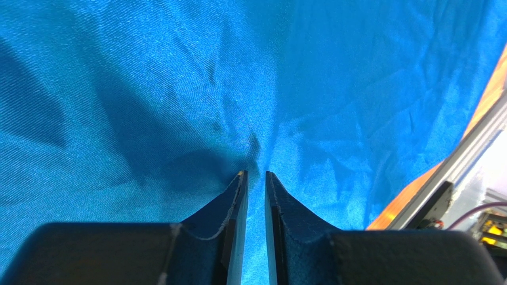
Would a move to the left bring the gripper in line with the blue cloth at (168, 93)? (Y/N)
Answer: Y.
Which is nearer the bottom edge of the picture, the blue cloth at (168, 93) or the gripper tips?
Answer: The gripper tips.
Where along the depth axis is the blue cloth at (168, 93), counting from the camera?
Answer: 4.3 in.
